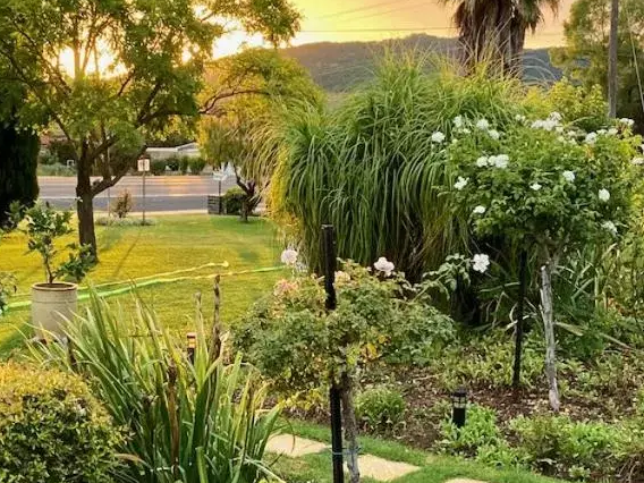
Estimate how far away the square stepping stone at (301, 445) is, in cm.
473.4
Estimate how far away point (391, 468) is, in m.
4.332
